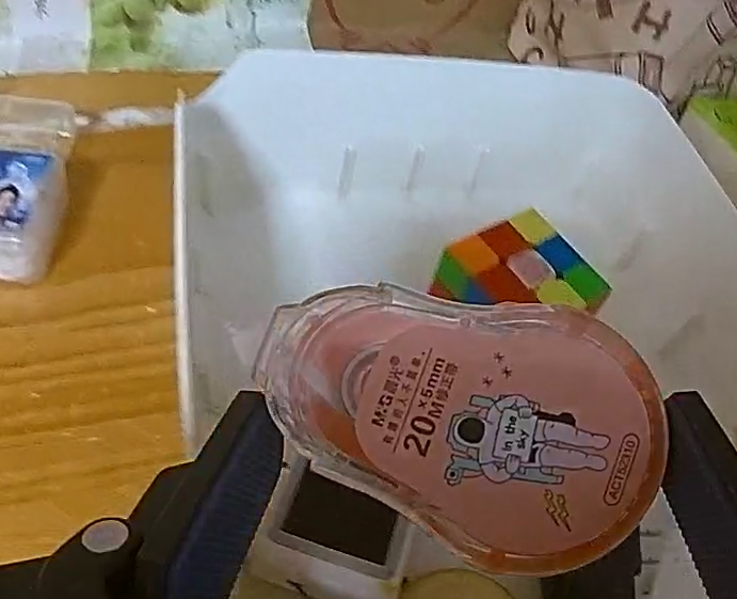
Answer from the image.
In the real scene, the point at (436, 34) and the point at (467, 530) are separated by 443 millimeters, point to point.
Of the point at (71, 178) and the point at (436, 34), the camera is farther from the point at (436, 34).
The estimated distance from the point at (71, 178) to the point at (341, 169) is 147 millimeters.
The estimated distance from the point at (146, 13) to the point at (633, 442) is 416 millimeters.
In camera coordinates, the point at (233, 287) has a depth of 298 millimeters.
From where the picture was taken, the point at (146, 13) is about 396 millimeters away.
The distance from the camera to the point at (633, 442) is 95 millimeters.
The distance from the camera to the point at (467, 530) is 96 millimeters.
